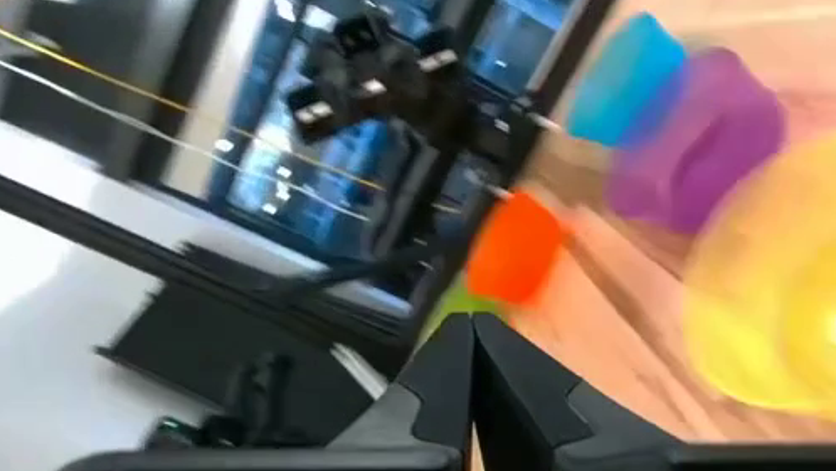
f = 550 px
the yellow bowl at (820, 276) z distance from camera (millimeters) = 248
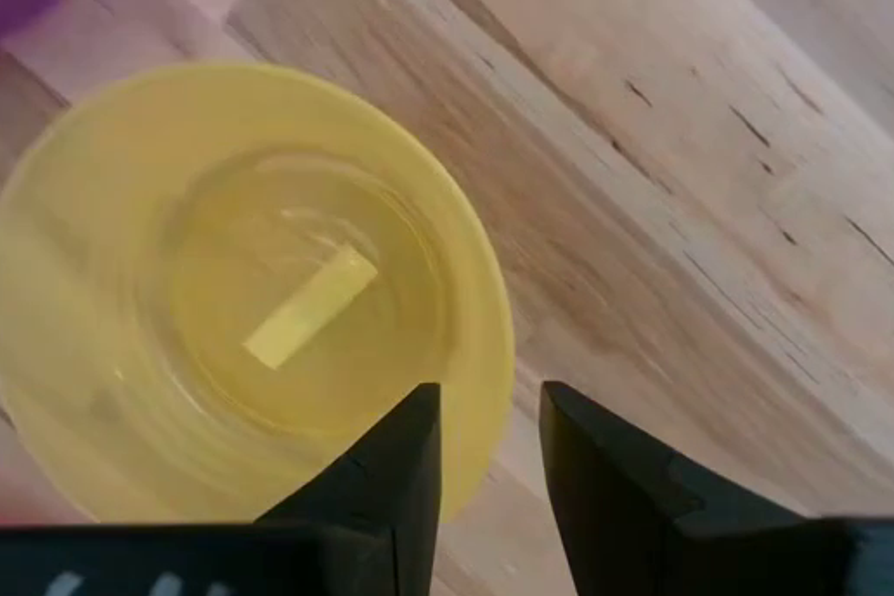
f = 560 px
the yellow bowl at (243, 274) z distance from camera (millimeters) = 165
